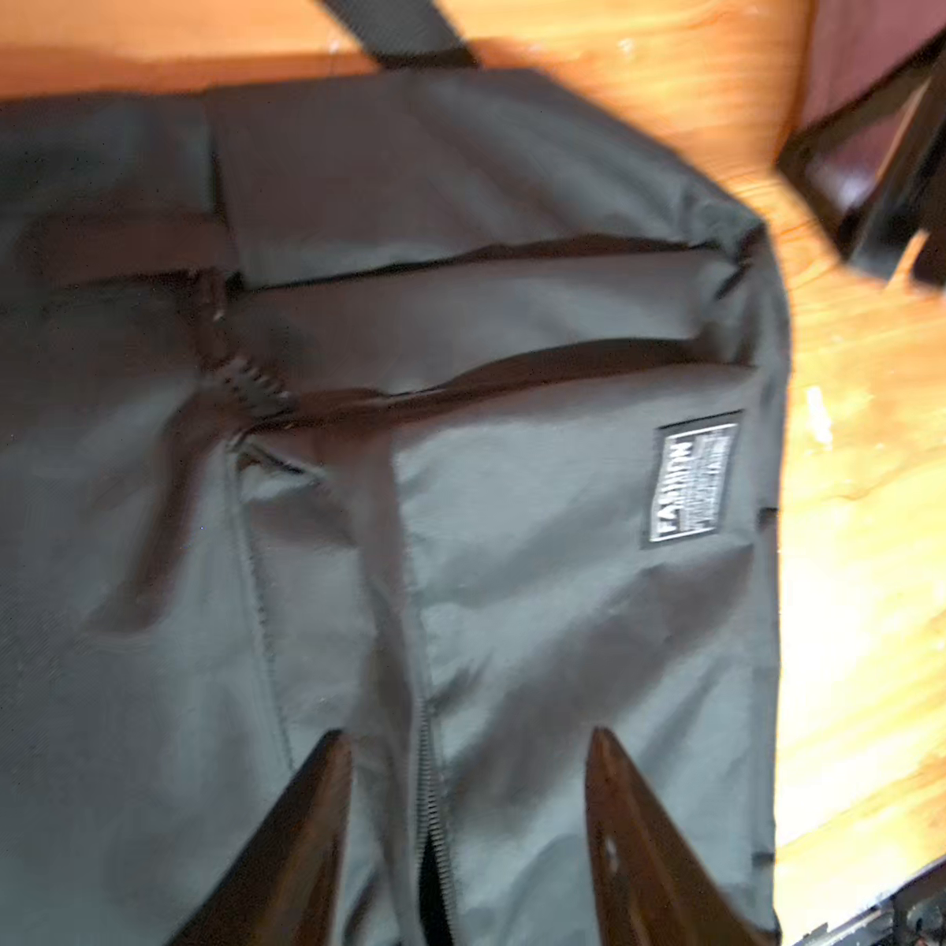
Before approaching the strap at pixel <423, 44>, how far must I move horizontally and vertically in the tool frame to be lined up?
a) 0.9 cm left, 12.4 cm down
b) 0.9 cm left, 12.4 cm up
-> b
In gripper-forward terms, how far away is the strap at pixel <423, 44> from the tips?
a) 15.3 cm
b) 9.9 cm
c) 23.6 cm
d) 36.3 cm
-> a
